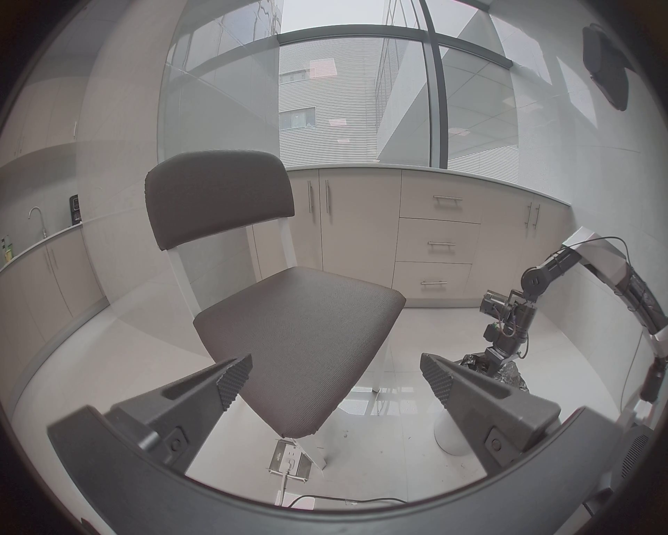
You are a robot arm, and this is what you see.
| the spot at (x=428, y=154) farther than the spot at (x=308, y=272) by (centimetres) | 56.8 |
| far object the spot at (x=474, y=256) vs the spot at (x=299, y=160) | spot at (x=299, y=160) |
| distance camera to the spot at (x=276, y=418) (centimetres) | 17.0 |
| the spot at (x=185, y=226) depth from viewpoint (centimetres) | 30.2 |
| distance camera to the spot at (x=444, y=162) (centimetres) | 101.3 |
